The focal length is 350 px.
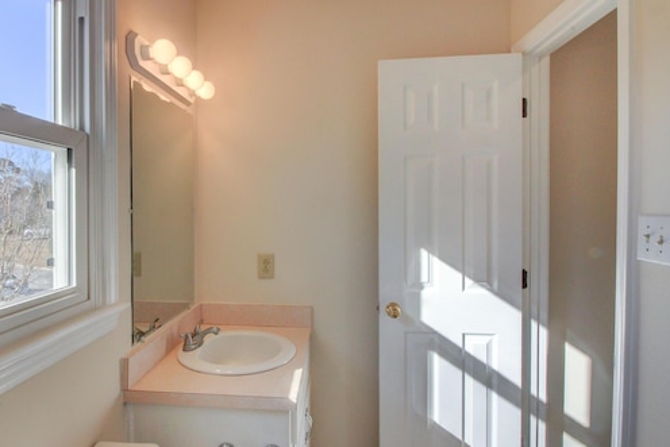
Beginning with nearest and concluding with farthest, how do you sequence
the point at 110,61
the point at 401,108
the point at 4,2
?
the point at 4,2 < the point at 110,61 < the point at 401,108

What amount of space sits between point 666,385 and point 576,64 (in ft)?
4.33

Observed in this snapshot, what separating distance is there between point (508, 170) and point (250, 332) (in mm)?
1313

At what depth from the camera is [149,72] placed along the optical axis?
1.18 meters

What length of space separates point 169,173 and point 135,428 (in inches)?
36.2

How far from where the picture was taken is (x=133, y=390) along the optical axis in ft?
3.36

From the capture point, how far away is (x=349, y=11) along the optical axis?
1.67 m

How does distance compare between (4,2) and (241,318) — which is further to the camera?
(241,318)

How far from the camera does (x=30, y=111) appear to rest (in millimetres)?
750

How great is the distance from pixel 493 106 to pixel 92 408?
5.87 feet

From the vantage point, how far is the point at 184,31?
148 centimetres

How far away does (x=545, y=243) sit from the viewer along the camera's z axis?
1.62 metres

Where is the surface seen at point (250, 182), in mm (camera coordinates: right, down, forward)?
(-423, -200, 1665)

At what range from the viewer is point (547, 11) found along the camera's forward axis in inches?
56.3

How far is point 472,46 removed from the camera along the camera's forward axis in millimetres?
1697

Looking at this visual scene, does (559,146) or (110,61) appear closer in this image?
(110,61)

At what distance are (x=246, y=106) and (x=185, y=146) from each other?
1.18 ft

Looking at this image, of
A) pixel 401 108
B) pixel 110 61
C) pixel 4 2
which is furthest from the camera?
pixel 401 108

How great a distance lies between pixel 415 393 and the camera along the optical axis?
5.19 feet

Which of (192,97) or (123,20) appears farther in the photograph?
(192,97)

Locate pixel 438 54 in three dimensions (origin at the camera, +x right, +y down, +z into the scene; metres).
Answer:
(0.47, -0.79, 1.69)

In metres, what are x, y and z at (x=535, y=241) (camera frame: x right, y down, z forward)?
(0.85, 0.08, 1.61)

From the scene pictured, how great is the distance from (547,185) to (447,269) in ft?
1.83
